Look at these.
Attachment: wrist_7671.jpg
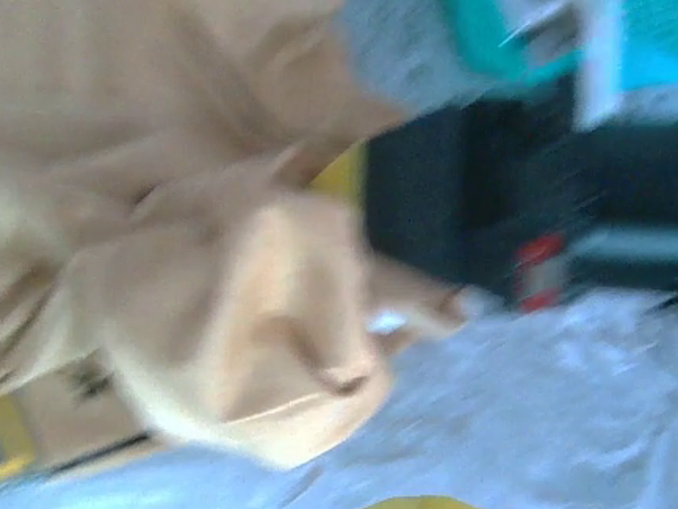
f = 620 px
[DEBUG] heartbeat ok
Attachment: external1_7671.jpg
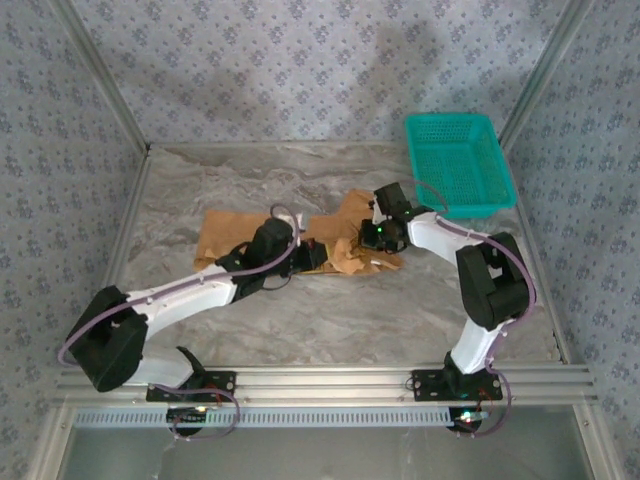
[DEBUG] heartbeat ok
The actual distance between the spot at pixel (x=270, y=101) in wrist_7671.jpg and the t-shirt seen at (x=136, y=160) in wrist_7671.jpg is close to 76 millimetres.
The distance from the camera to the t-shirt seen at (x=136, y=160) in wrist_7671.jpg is 240 millimetres.
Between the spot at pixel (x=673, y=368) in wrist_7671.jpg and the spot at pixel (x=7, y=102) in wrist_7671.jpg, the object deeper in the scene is the spot at pixel (x=673, y=368) in wrist_7671.jpg.
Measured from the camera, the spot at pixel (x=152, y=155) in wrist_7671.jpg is 245 millimetres away.
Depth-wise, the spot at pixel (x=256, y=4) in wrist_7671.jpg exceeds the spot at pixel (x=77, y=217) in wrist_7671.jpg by 83 millimetres.
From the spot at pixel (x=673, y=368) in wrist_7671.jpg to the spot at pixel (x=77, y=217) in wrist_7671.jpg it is 511 millimetres.
